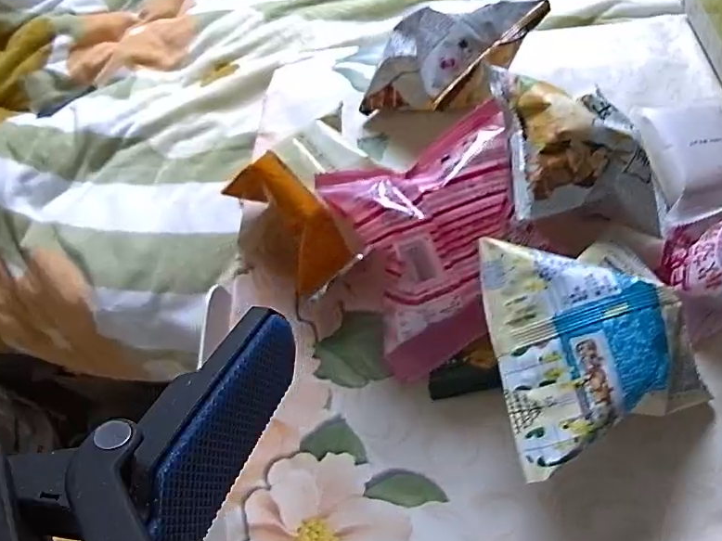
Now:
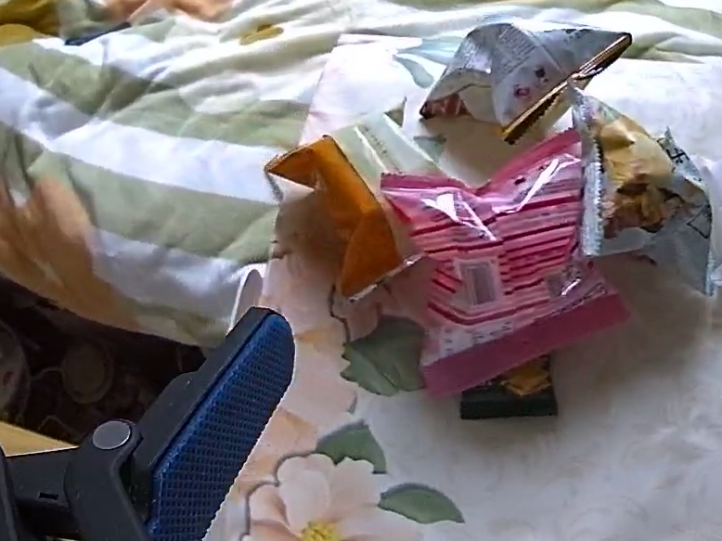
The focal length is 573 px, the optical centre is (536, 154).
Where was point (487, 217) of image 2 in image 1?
[415, 197]
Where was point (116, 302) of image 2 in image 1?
[123, 354]
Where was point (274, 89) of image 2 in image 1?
[238, 123]
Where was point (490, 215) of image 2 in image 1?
[418, 195]
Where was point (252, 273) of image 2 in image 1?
[217, 291]
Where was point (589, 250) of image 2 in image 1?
[522, 214]
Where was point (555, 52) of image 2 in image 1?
[475, 24]
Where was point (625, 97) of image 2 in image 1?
[560, 67]
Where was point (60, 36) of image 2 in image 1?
[32, 111]
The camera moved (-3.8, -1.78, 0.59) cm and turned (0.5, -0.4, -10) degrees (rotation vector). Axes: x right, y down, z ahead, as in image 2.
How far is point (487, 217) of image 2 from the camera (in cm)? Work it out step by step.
Same point in image 1: (415, 197)
Lens distortion: small
Without the rotation = (415, 197) rotated by (-0.5, 0.4, 10) degrees = (413, 181)
Disparity in x = 413 - 487 = -74 px
Pixels from centre = 413 - 536 = -123 px
Depth = (focal length × move right - pixels from centre × move ahead) / disparity = (573 × (-3.8) - (-123) × 0.59) / (-74) = (-2177.4 - (-72.57)) / (-74) = -2104.83 / (-74) = 28.4 cm
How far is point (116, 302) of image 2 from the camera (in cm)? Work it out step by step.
Same point in image 1: (123, 354)
Lens distortion: too large to triangulate
Depth by eye ≈ 53.3 cm
